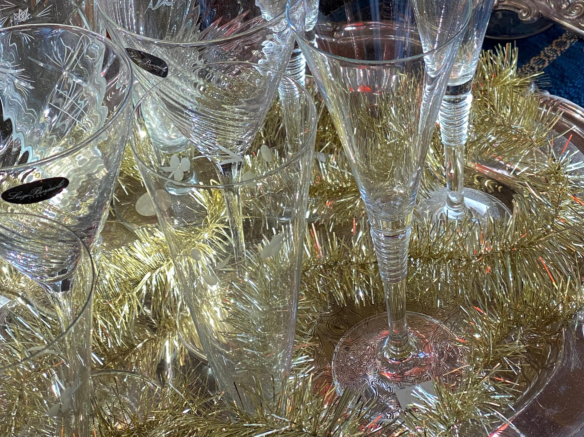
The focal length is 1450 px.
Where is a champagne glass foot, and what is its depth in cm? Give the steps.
Pixel: (386, 370)
Edges: (332, 363), (456, 347)
Apparent span = √((456 − 332)² + (363 − 347)²) = 125 px
Real span ≈ 6.6 cm
Depth = focal length × real span / apparent span = 1450 × 6.6 / 125 = 76.6 cm
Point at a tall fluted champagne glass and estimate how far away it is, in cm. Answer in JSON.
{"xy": [384, 129], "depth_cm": 68.8}
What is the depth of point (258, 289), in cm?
68.9
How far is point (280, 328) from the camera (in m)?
0.700
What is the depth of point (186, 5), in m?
0.796
